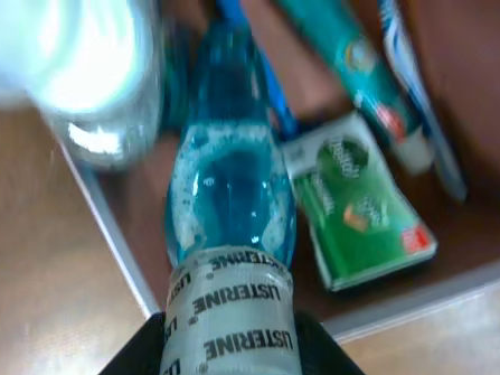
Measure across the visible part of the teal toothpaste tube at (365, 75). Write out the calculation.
Actual size: about 2.5 cm
Edges: (347, 89), (383, 63)
Apparent size = sqrt((383 - 347)^2 + (89 - 63)^2) = 44 px
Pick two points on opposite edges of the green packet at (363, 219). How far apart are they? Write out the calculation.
Actual size: about 9.1 cm
Edges: (327, 125), (384, 273)
Apparent size = sqrt((384 - 327)^2 + (273 - 125)^2) = 159 px
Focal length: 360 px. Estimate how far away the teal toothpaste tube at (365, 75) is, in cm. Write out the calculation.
Depth = focal length * actual size / apparent size = 360 * 2.5 / 44 = 20.5 cm
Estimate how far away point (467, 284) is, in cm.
17.1
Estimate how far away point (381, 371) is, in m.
0.283
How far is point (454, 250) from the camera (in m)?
0.198
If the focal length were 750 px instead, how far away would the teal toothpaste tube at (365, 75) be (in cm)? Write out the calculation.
Depth = focal length * actual size / apparent size = 750 * 2.5 / 44 = 42.6 cm
